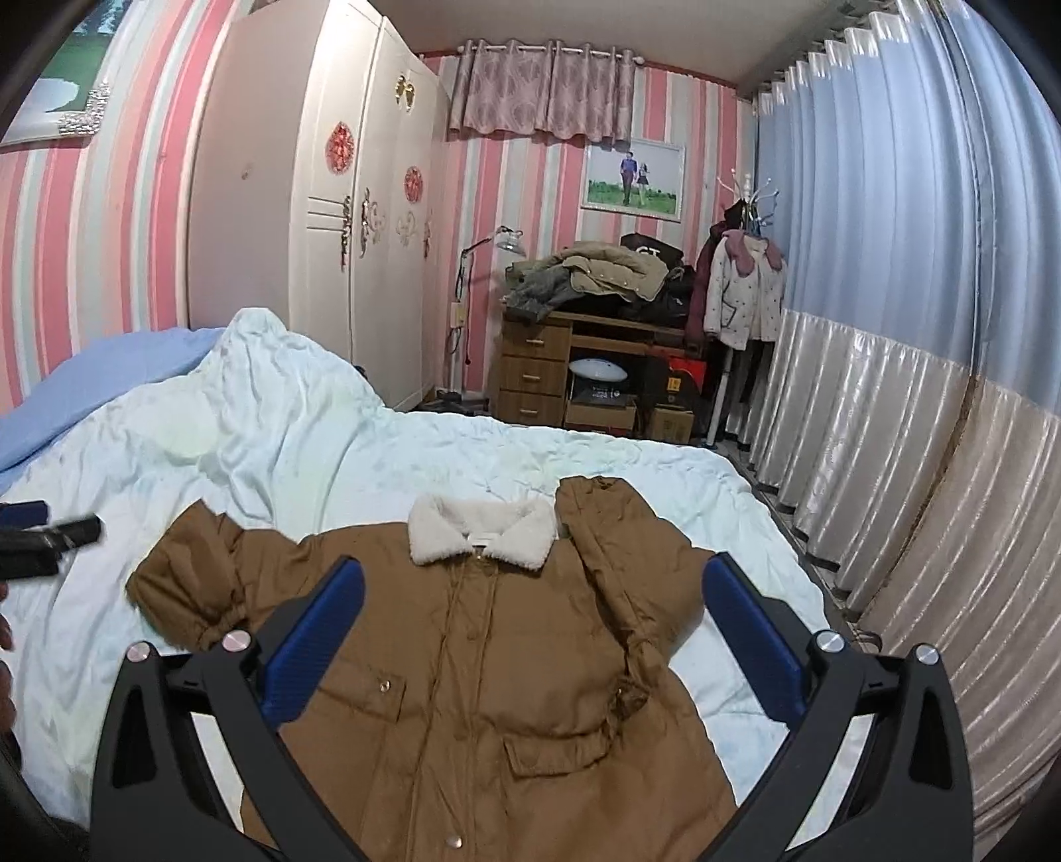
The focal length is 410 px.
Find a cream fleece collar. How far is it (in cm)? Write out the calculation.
Pixel: (517, 534)
Edges: (408, 531), (556, 534)
Span in pixels = sqrt((556 - 408)**2 + (534 - 531)**2) = 148 px
Physical span ~ 21.7 cm
Depth = focal length * physical span / span in pixels = 410 * 21.7 / 148 = 60.1 cm
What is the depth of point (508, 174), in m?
2.096
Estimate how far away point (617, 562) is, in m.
0.507
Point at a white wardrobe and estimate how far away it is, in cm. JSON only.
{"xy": [318, 160], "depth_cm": 100.3}
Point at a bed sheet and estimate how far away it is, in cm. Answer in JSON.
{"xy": [274, 432], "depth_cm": 74.9}
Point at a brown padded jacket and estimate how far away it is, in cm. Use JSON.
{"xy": [495, 711], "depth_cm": 33.3}
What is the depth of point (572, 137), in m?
1.986
